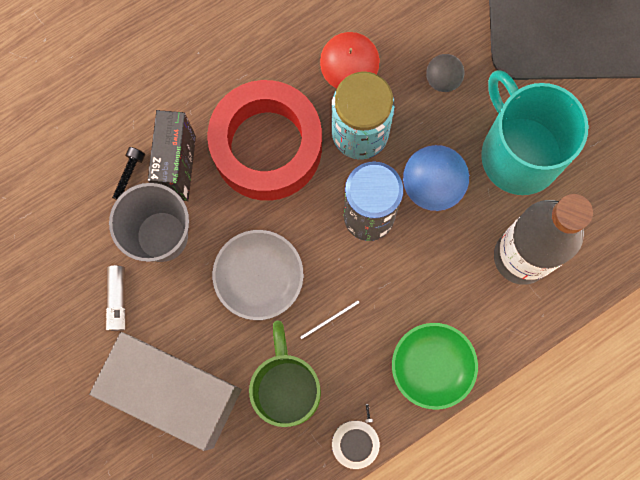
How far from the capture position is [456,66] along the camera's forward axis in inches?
42.21

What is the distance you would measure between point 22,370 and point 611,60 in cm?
69.4

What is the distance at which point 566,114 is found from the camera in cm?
102.5

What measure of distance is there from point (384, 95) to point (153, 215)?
0.914 ft

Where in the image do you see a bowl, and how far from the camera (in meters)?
(434,366), 1.053 meters

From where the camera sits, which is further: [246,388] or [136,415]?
[246,388]

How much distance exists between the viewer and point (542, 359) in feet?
5.583

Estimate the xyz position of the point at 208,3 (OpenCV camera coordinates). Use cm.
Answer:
(-12.1, -25.7, 112.6)

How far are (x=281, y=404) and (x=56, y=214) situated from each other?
308mm

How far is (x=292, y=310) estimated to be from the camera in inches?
42.05

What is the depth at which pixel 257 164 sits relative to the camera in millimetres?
1095

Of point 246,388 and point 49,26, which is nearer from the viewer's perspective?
point 246,388

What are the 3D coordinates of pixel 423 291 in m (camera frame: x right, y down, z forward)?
(0.107, 0.053, 1.070)

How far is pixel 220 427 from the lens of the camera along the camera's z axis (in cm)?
101.7

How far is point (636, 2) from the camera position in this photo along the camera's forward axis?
3.646 feet

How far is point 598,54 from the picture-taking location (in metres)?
1.102

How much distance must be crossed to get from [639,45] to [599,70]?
0.170ft
